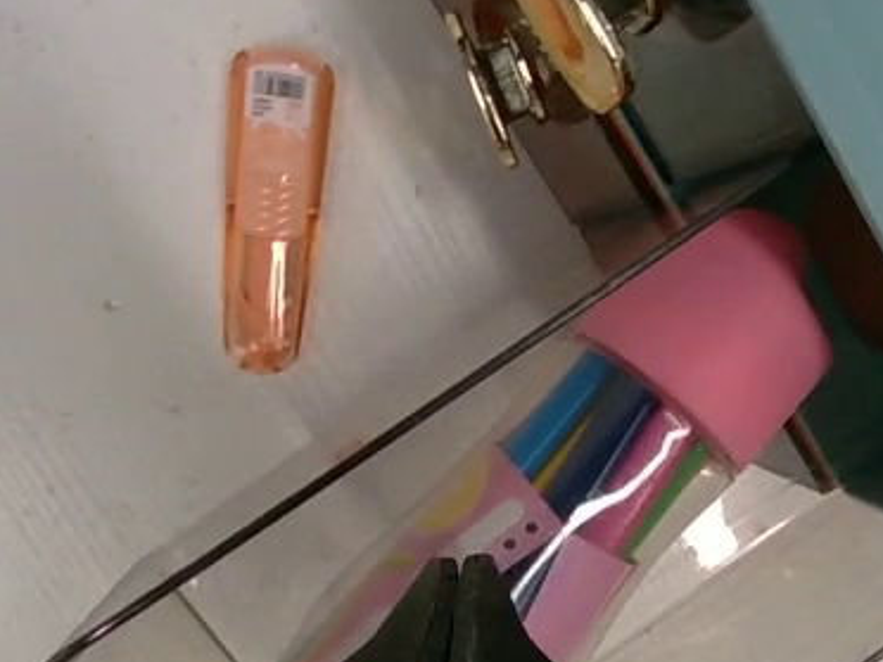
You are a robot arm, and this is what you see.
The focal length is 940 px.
how wide would u say the orange translucent capsule is
I need it in m.
Answer:
0.024 meters wide.
how big is the orange translucent capsule lengthwise
I need it in m.
Answer:
0.084 meters.
Tell me the distance from the viewpoint to the orange translucent capsule. I need it in m.
Answer:
Somewhere near 0.242 meters.
